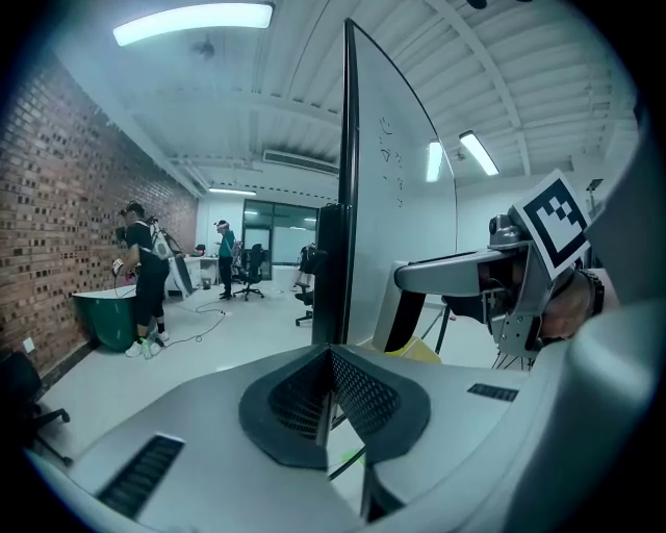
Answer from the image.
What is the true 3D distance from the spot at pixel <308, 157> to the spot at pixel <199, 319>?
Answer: Best guess: 3.38 m.
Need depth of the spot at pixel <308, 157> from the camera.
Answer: That's 2.71 m.
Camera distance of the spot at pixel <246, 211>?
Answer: It's 4.10 m away.
